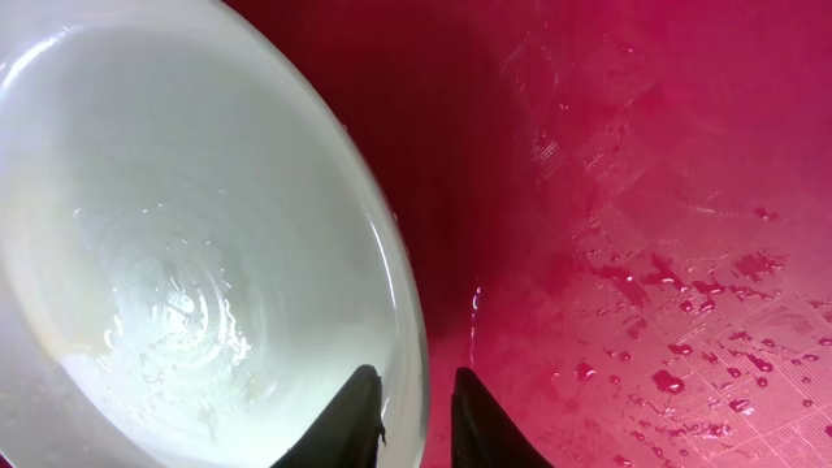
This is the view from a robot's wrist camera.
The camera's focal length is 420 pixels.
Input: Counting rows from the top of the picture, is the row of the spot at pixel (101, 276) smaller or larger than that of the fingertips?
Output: Smaller
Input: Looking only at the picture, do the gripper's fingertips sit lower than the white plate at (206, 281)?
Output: Yes
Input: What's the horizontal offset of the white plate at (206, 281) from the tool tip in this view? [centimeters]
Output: Left by 6.4 cm
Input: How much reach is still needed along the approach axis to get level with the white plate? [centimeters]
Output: 3.9 cm
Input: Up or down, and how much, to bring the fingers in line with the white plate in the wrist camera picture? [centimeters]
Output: Up by 0.4 cm
